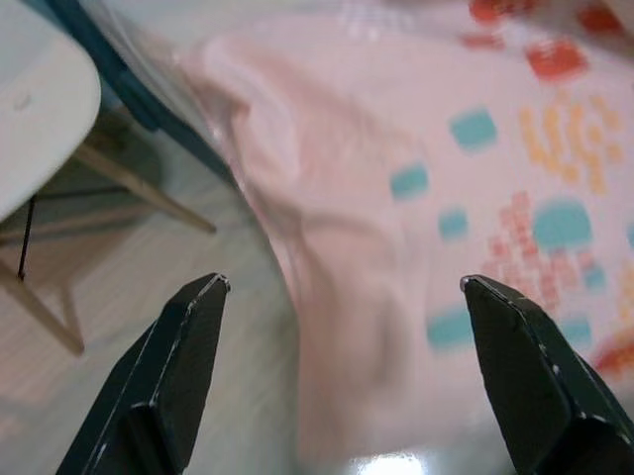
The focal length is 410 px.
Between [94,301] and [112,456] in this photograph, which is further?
[94,301]

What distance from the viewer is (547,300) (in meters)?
0.239

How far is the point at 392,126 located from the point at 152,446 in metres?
0.271

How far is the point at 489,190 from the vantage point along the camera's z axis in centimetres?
26.1

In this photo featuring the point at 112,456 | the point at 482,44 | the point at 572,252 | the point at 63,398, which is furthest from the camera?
the point at 63,398

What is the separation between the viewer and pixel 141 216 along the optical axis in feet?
3.313

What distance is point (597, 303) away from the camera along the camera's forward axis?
0.768ft

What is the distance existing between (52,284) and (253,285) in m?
0.479

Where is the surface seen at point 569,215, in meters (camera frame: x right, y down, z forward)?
(0.152, -0.013, 0.246)

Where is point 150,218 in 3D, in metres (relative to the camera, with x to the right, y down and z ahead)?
(-0.422, -0.046, 1.004)

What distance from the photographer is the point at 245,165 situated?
1.036 feet

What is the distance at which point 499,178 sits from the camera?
0.261 metres

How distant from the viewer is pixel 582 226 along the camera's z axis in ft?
0.796

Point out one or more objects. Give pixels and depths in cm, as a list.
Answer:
- pink pillow (467, 198): 26.3 cm

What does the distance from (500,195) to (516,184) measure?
0.012m

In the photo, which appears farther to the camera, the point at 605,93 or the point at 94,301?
the point at 94,301

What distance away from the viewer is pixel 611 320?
23.3cm

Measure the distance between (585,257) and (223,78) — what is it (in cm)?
28.6
